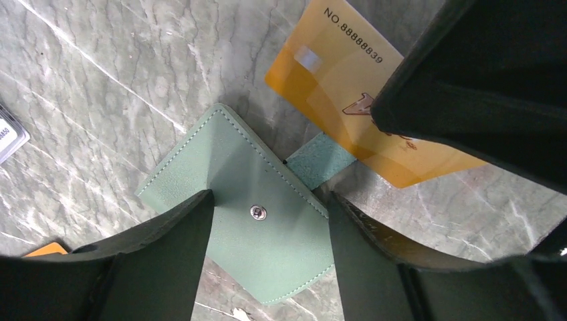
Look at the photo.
After swapping the positions of the pinched orange card at (337, 61) and the silvery-white rectangular plastic card at (15, 136) in an editor, which side of the silvery-white rectangular plastic card at (15, 136) is the pinched orange card at (337, 61) on, right or left?
Answer:
left
Turn the photo upside down with a half-turn. Is the pinched orange card at (337, 61) then to the right or left of the silvery-white rectangular plastic card at (15, 136)?
Answer:
left
